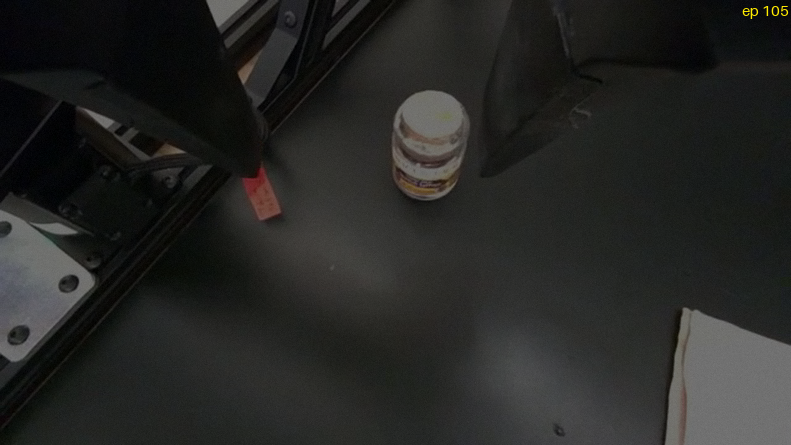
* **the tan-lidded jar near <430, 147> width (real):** 4 cm
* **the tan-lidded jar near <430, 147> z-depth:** 20 cm
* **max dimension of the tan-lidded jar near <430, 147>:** 6 cm
